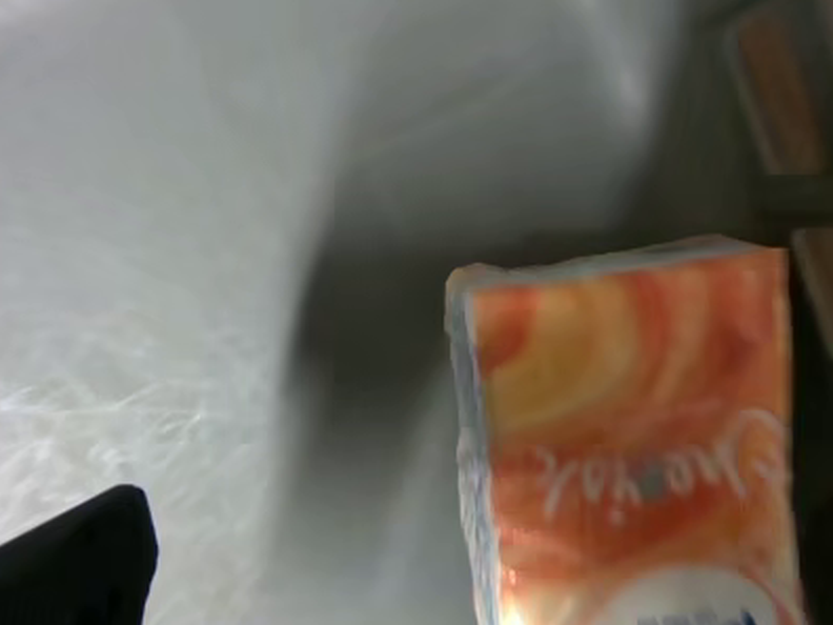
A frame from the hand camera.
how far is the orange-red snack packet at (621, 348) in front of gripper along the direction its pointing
18 mm
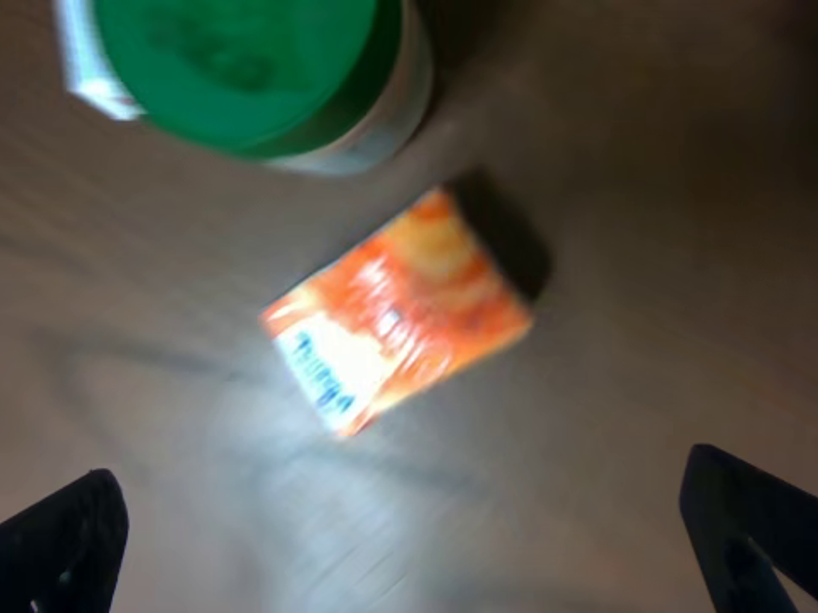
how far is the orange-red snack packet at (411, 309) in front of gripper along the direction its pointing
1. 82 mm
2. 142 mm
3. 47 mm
1. 82 mm
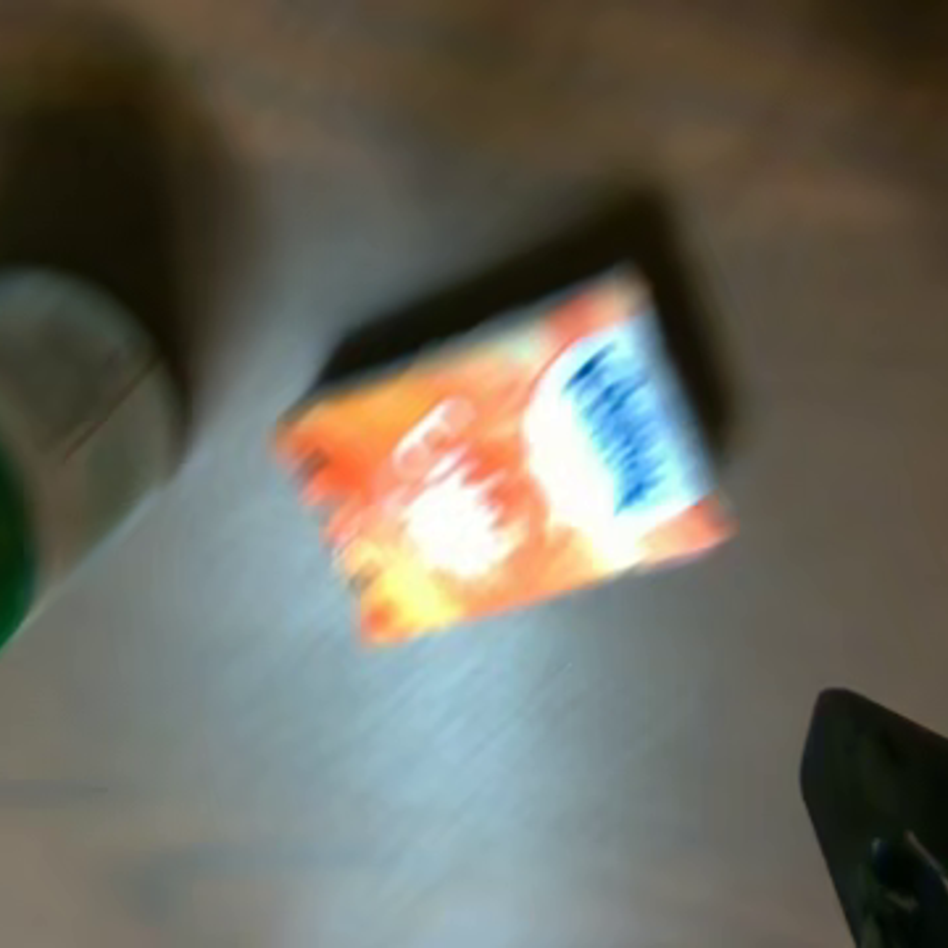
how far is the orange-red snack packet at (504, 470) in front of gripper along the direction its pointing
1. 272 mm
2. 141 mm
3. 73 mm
3. 73 mm
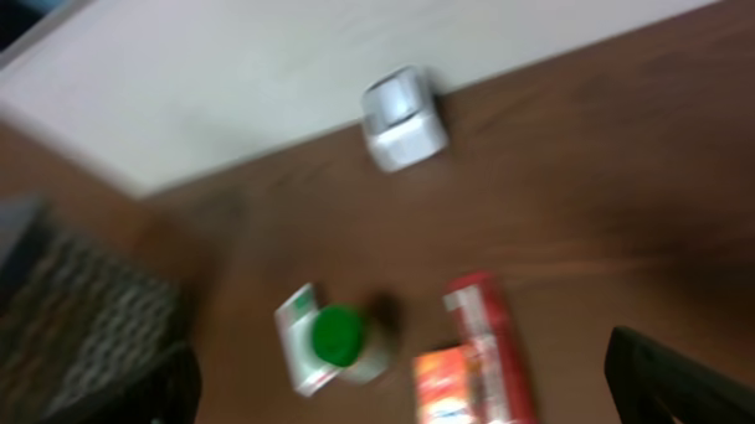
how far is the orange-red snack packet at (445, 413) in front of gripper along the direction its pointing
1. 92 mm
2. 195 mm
2. 195 mm
